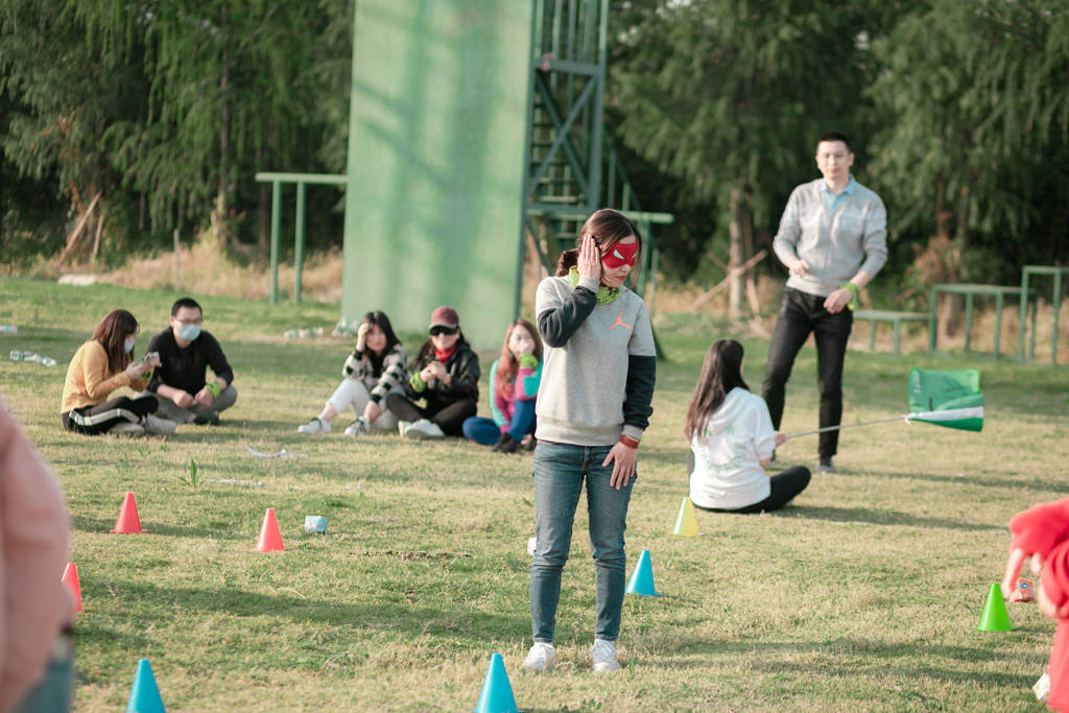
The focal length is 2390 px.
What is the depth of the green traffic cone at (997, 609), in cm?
966.4
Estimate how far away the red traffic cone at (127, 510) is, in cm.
1108.6
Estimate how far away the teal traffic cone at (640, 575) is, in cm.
1027.3
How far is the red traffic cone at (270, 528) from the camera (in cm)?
1085.2
